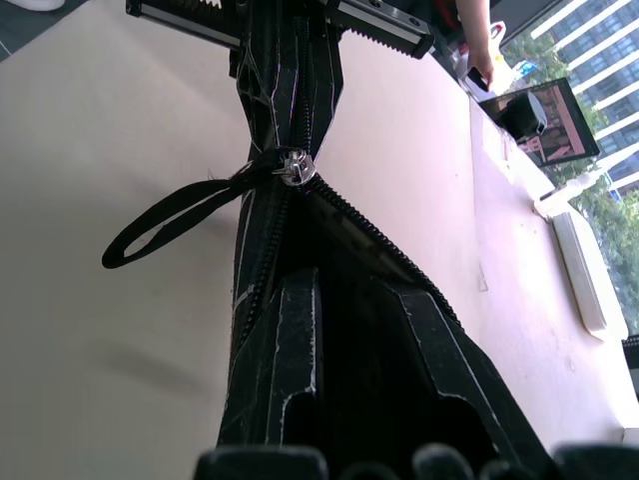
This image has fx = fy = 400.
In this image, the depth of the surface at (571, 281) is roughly 55.2 cm.
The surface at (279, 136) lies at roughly 11.8 cm from the camera.
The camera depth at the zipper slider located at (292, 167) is 10.6 cm.
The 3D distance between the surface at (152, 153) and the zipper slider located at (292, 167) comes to 14.7 cm.
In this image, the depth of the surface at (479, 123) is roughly 59.8 cm.
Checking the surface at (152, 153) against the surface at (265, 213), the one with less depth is the surface at (265, 213).
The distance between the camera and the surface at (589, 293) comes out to 52.6 cm.
